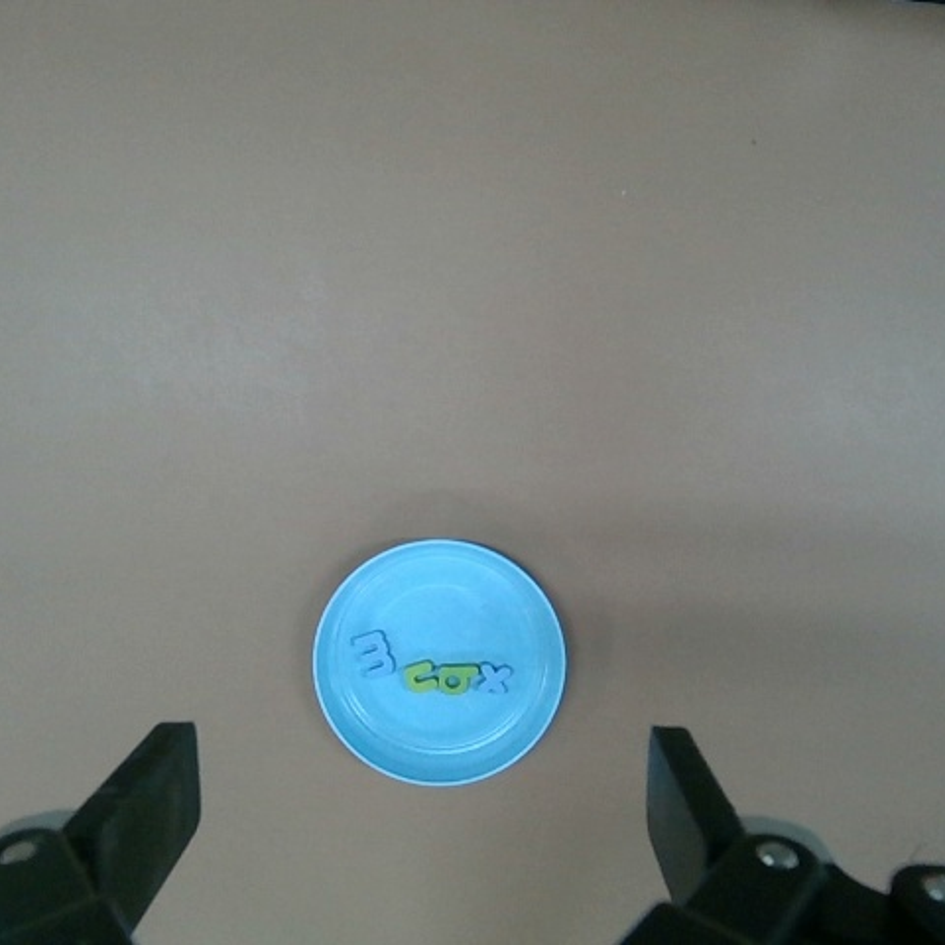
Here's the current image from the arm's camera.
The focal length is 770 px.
true width of the blue plate seen at column 441, row 731 - 20.0 cm
